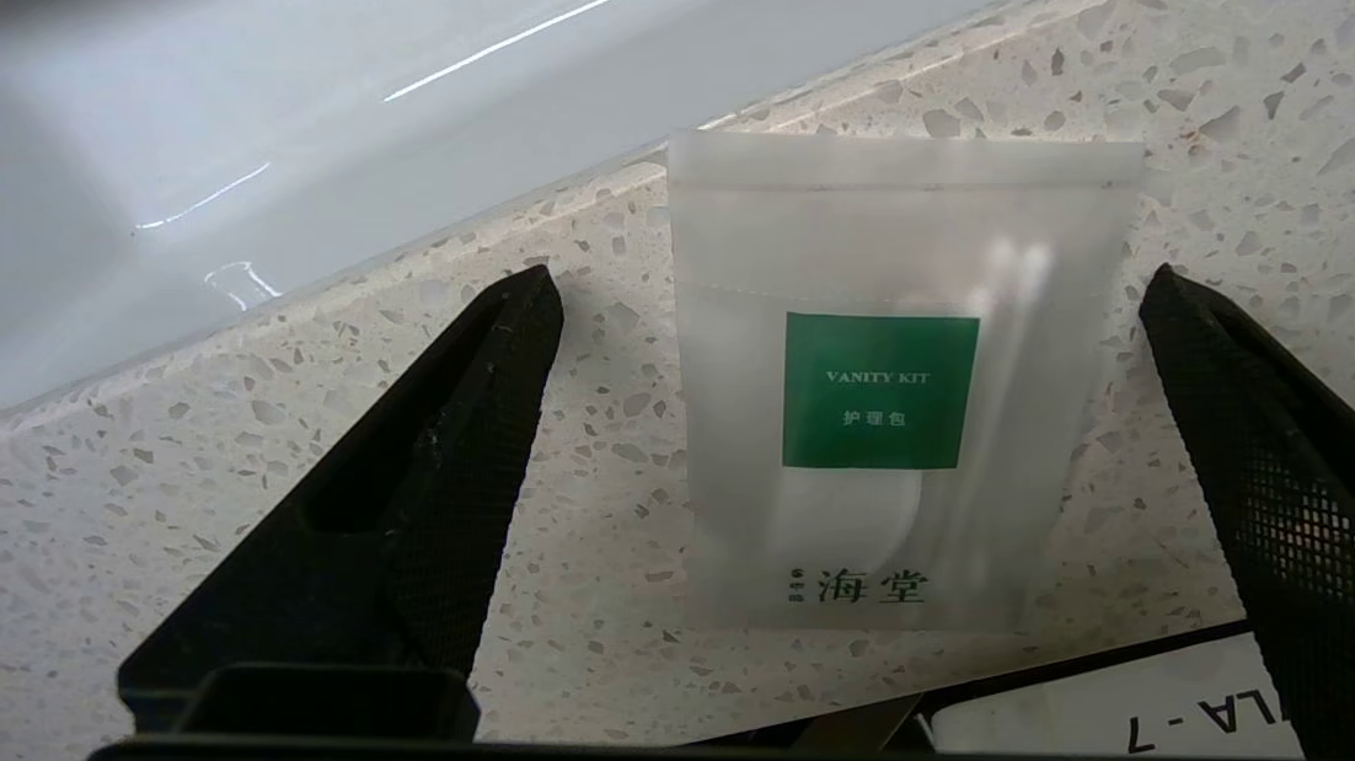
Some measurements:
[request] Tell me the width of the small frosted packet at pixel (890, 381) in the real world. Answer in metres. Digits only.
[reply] 0.067
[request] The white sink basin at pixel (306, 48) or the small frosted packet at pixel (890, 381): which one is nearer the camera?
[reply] small frosted packet
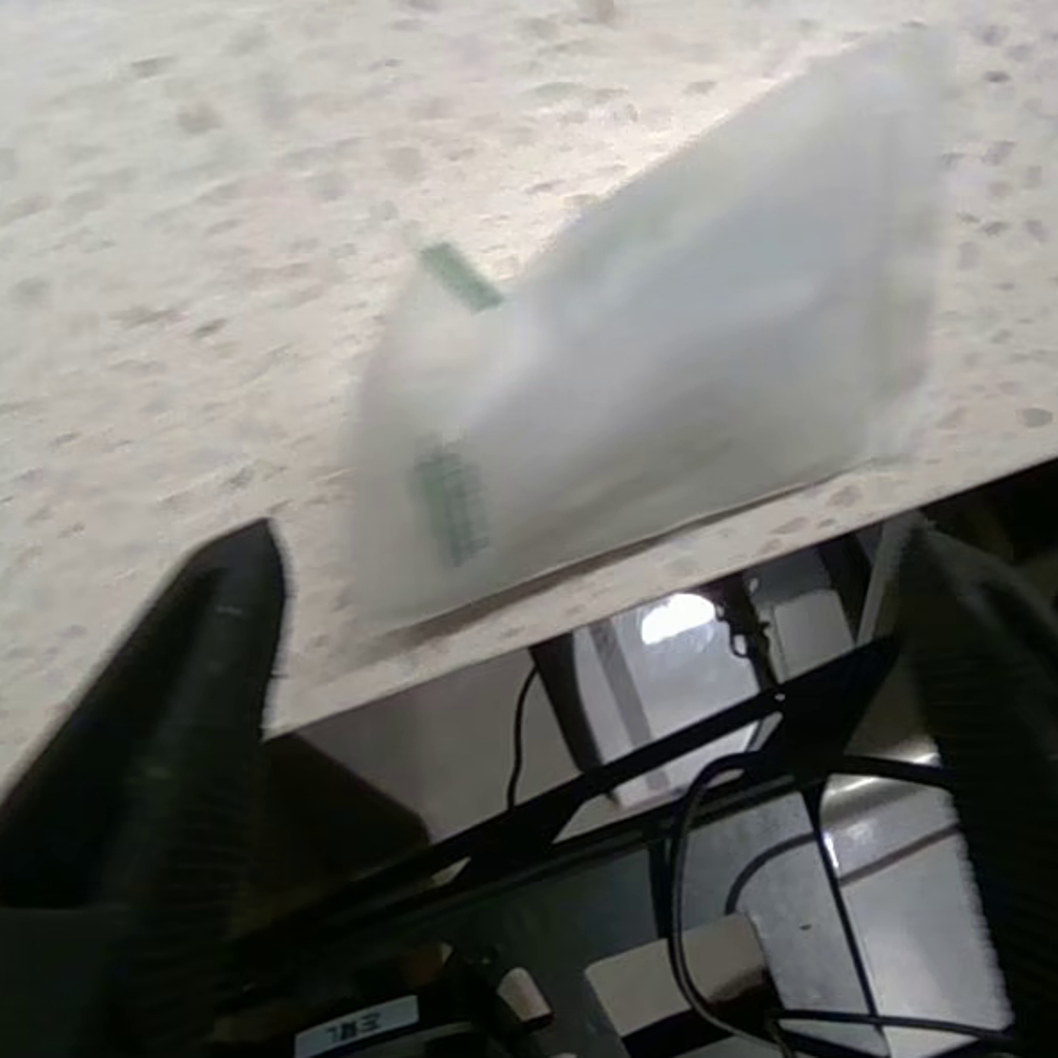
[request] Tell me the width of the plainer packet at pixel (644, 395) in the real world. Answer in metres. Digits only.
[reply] 0.052
